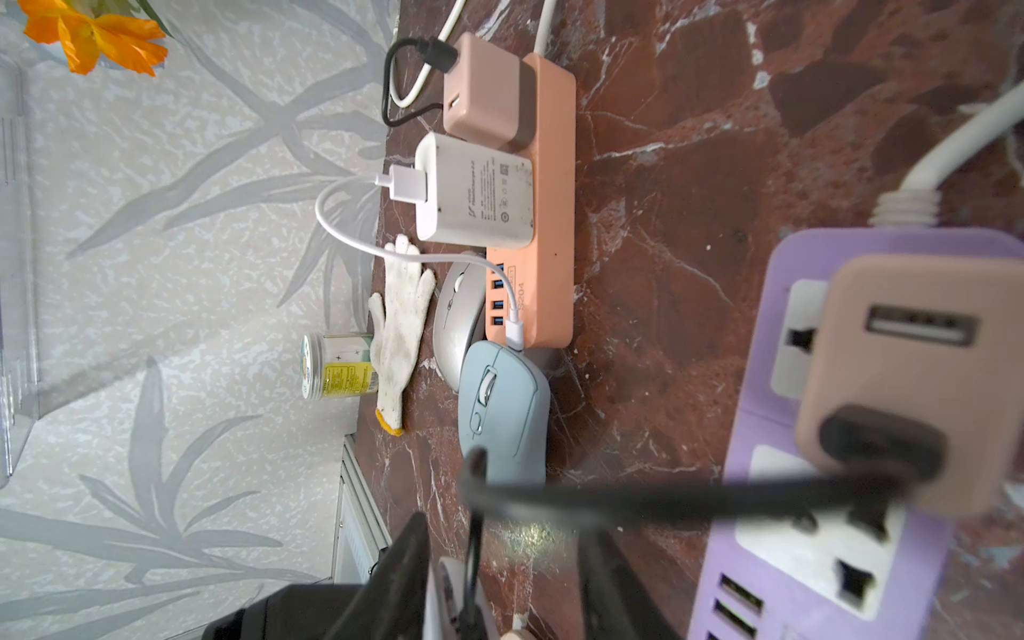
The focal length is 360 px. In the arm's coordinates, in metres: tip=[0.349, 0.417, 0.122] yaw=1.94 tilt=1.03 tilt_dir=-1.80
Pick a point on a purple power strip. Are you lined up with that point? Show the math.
Purple power strip: pixel (775, 553)
Going straight down, the gripper lands at: (701, 452)
Gap right in the picture ≈ 0.036 m
Gap up in the picture ≈ -0.016 m
Picture right, in the arm's axes = (cos(yaw), sin(yaw)) = (cos(1.94), sin(1.94)) = (-0.361, 0.933)
Picture up, in the arm's axes = (-sin(yaw), cos(yaw)) = (-0.933, -0.361)
Move = gap right * picture right + gap up * picture up = 0.036 * (-0.361, 0.933) + (-0.016) * (-0.933, -0.361) = (0.002, 0.039) m
Target = tip + move = (0.349, 0.417) + (0.002, 0.039) = (0.351, 0.456) m
Distance to move = sqrt(0.002^2 + 0.039^2) = 0.039 m
Lined up (within 0.02 m)? 0.039 >= 0.02, so no
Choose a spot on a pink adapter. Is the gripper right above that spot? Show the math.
Pink adapter: pixel (915, 382)
Going straight down, the gripper lands at: (701, 452)
Gap right in the picture ≈ 0.069 m
Gap up in the picture ≈ 0.040 m
Picture right, in the arm's axes = (cos(yaw), sin(yaw)) = (cos(1.94), sin(1.94)) = (-0.361, 0.933)
Picture up, in the arm's axes = (-sin(yaw), cos(yaw)) = (-0.933, -0.361)
Move = gap right * picture right + gap up * picture up = 0.069 * (-0.361, 0.933) + 0.040 * (-0.933, -0.361) = (-0.062, 0.050) m
Target = tip + move = (0.349, 0.417) + (-0.062, 0.050) = (0.287, 0.467) m
Distance to move = sqrt((-0.062)^2 + 0.050^2) = 0.080 m
Lined up (within 0.02 m)? 0.080 >= 0.02, so no
